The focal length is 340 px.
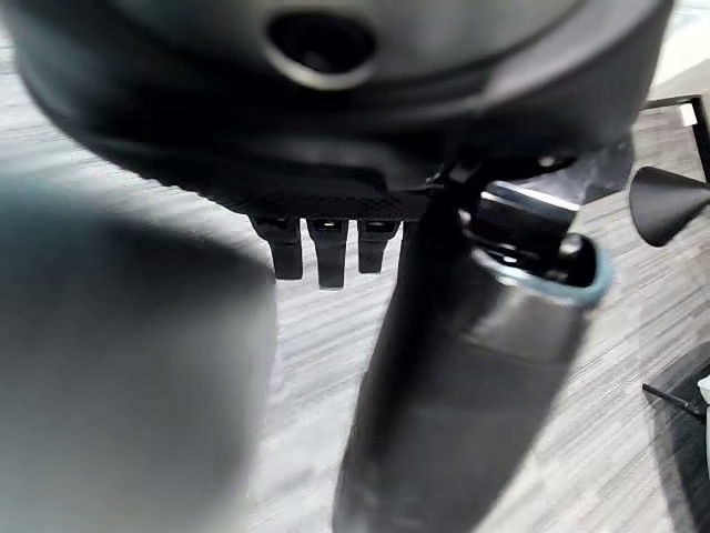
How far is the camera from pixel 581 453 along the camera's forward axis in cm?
86.9

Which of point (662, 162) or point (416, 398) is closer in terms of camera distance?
point (416, 398)

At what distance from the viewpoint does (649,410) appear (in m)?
0.959

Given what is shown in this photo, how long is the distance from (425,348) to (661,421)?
4.219 feet

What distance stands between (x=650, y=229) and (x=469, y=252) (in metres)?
1.183

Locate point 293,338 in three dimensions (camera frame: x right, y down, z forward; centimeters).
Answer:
(-13.9, 10.5, 60.0)

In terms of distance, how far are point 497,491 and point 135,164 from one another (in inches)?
4.41

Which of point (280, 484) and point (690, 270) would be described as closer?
point (280, 484)

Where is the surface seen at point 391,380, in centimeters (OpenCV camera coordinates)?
(0.5, 2.6, 8.8)

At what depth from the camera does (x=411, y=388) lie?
0.272 feet

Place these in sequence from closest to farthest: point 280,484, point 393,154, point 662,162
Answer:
point 393,154
point 280,484
point 662,162

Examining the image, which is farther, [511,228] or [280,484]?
[280,484]

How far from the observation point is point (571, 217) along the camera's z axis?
6.5cm

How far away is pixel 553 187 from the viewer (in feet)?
0.213

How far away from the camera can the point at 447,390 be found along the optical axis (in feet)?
0.259

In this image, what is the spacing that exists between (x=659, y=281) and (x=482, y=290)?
1.220 meters

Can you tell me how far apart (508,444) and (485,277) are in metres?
0.045

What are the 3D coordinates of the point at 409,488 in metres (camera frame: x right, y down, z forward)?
(0.010, 0.056, 0.091)

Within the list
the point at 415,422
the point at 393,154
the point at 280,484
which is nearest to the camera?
the point at 393,154

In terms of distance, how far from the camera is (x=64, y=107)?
0.054 m

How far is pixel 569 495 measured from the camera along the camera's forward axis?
0.851m

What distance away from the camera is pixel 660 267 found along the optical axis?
97.7 centimetres
